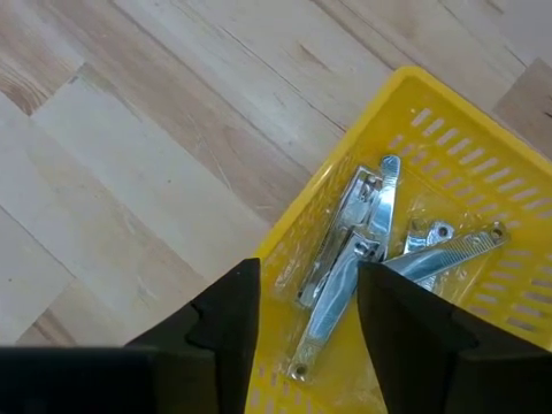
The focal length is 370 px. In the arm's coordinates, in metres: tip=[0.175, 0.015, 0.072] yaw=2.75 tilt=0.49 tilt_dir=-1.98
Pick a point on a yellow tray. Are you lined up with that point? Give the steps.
Yellow tray: at (476, 177)
Where the gripper would land: (293, 266)
Gap right in the image ≈ 0.083 m
Gap up in the image ≈ 0.041 m
Image right, in the arm's axes = (cos(yaw), sin(yaw)) = (cos(2.75), sin(2.75)) = (-0.924, 0.382)
Image up, in the arm's axes = (-sin(yaw), cos(yaw)) = (-0.382, -0.924)
Move = gap right · image right + gap up · image up = 0.083 · (-0.924, 0.382) + 0.041 · (-0.382, -0.924) = (-0.092, -0.006) m
Goal = tip + move = (0.175, 0.015) + (-0.092, -0.006) = (0.083, 0.009) m
Distance to move = √((-0.092)² + (-0.006)²) = 0.092 m
Lined up (within 0.02 m)? 0.092 ≥ 0.02, so no
